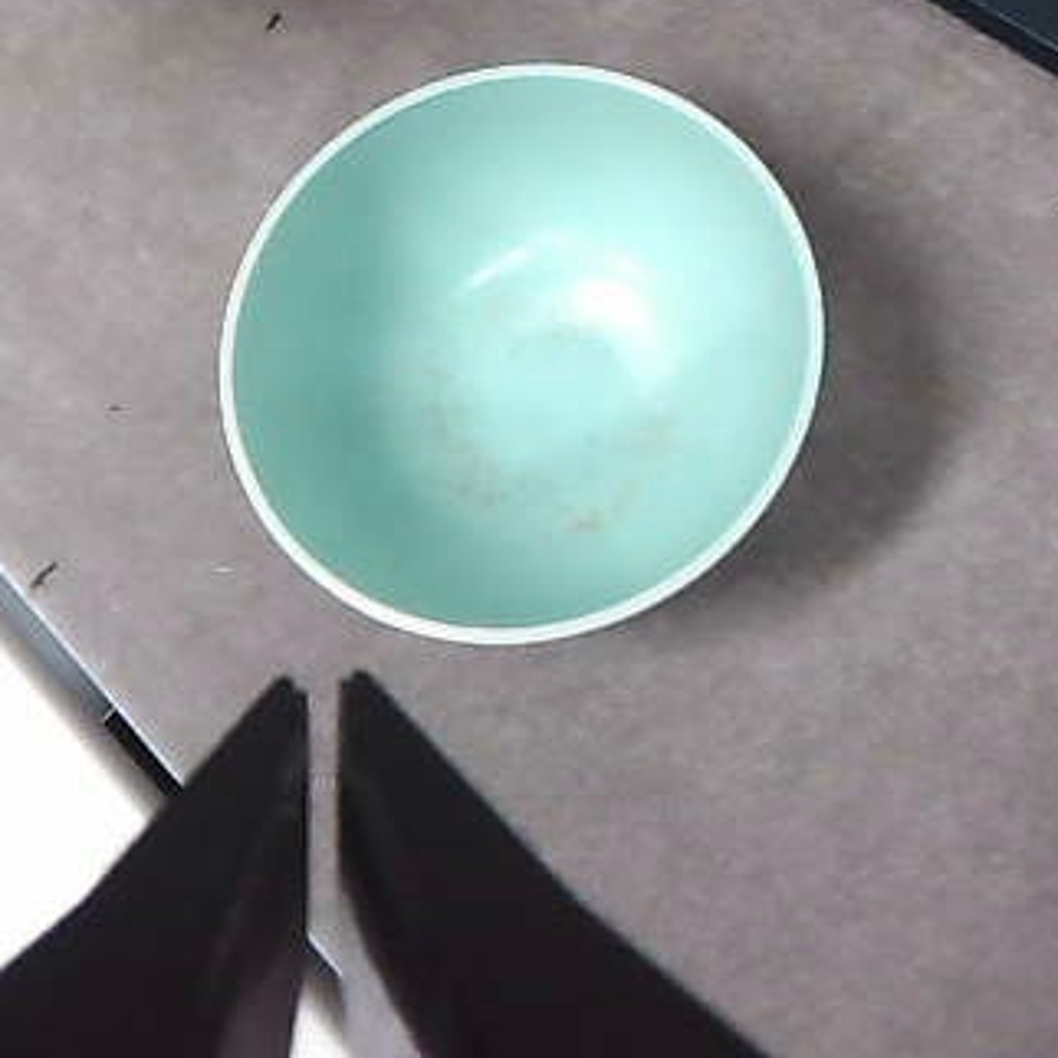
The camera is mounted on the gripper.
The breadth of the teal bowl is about 11.8 cm.
